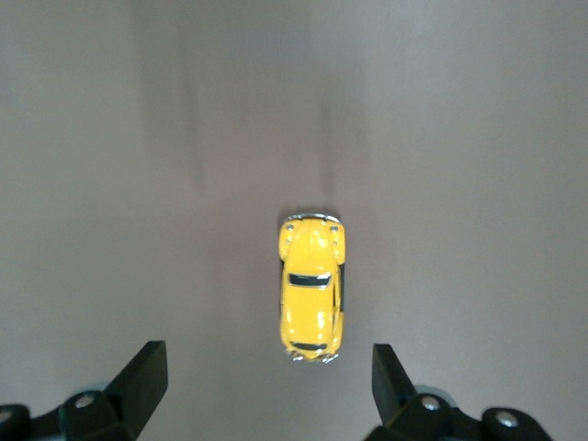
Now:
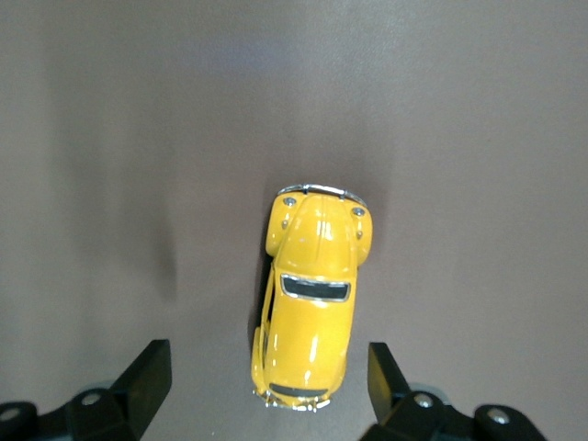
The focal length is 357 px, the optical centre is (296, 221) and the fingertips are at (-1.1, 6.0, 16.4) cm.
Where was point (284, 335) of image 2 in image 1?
[293, 312]
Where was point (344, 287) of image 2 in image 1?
[327, 278]
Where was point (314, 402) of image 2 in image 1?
[327, 357]
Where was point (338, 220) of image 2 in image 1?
[320, 236]
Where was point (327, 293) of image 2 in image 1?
[316, 283]
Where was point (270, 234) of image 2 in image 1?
[280, 248]
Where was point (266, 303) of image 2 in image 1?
[282, 290]
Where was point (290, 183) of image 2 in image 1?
[292, 213]
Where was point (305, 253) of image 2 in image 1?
[301, 258]
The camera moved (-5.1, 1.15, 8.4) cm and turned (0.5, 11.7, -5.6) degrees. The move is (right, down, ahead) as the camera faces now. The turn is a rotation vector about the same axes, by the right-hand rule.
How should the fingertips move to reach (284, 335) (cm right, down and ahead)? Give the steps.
In image 1: (293, 312)
Lens distortion: small
Corrected for the turn = (293, 312) rotated by (-0.5, -11.7, 5.6) degrees = (210, 313)
Disparity in x = 210 - 284 = -74 px
Pixels from centre = 210 - 296 = -86 px
Depth = (focal length · move right - pixels from centre · move ahead) / disparity = (357 · (-5.1) - (-86) · 8.4) / (-74) = (-1820.7 - (-722.4)) / (-74) = -1098.3 / (-74) = 14.8 cm
Right of the camera = (x - centre x) · depth / focal length = (284 - 296) · 14.8 / 357 = -0.5 cm
Down from the camera = (y - centre y) · depth / focal length = (335 - 221) · 14.8 / 357 = 4.7 cm
From the fingertips = (right, down, depth) - fingertips = (-0.5, 4.7, 14.8) - (-1.1, 6.0, 16.4) = (0.6, -1.3, -1.6) cm
If I closed now, would that point be between the fingertips? maybe
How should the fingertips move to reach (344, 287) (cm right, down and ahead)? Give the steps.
In image 1: (327, 278)
Lens distortion: small
Corrected for the turn = (327, 278) rotated by (-0.5, -11.7, 5.6) degrees = (248, 281)
Disparity in x = 248 - 344 = -96 px
Pixels from centre = 248 - 296 = -48 px
Depth = (focal length · move right - pixels from centre · move ahead) / disparity = (357 · (-5.1) - (-48) · 8.4) / (-96) = (-1820.7 - (-403.2)) / (-96) = -1417.5 / (-96) = 14.8 cm
Right of the camera = (x - centre x) · depth / focal length = (344 - 296) · 14.8 / 357 = 2.0 cm
Down from the camera = (y - centre y) · depth / focal length = (287 - 221) · 14.8 / 357 = 2.7 cm
From the fingertips = (right, down, depth) - fingertips = (2.0, 2.7, 14.8) - (-1.1, 6.0, 16.4) = (3.1, -3.3, -1.6) cm
If I closed now, would that point be between the fingertips? no
